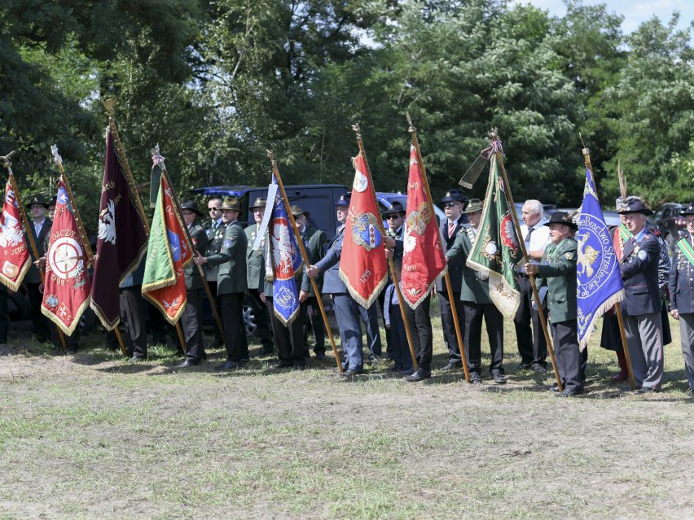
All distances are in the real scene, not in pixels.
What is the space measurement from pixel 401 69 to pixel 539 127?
19.5 feet

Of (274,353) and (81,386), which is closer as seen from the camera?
(81,386)

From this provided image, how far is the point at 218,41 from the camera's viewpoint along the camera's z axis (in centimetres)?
2292

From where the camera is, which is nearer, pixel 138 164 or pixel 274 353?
pixel 274 353

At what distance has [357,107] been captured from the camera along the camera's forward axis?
26.7m

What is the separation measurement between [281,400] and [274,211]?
8.27ft

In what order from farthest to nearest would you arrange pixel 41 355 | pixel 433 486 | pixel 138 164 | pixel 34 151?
pixel 138 164 → pixel 34 151 → pixel 41 355 → pixel 433 486

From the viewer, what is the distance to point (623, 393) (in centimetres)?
881

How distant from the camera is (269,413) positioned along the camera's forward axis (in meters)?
8.02

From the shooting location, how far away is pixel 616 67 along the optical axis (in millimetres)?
44287

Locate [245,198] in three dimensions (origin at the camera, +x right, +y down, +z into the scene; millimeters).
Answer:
(-1513, -924, 13805)

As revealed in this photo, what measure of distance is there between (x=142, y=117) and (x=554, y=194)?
21478 millimetres

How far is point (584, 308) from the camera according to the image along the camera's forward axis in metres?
8.57

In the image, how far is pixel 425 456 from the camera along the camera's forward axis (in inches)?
256

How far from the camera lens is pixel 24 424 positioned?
7.68m

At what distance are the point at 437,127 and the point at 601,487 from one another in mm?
27440

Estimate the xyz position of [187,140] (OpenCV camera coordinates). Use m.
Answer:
(-3.72, -2.80, 21.62)

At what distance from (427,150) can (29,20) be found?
1896 cm

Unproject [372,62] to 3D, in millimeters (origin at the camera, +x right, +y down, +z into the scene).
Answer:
(757, -5843, 27333)

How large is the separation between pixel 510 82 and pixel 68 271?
1012 inches

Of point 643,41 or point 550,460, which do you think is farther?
point 643,41

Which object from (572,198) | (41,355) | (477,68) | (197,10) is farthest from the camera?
(572,198)

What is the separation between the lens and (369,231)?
9759 millimetres
